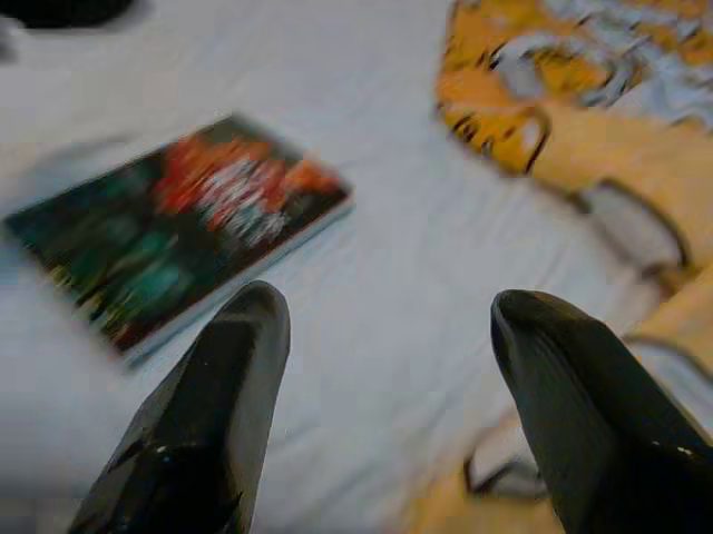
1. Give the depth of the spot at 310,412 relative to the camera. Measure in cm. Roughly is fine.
Approximately 27 centimetres.
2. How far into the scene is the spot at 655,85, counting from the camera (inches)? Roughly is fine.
Estimated at 22 inches.
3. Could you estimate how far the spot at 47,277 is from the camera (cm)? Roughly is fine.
The spot at 47,277 sits about 29 centimetres away.
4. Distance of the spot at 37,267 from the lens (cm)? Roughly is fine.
The camera is 30 centimetres from the spot at 37,267.
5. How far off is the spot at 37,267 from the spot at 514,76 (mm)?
They're about 508 millimetres apart.
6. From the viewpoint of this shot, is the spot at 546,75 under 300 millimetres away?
Nope.
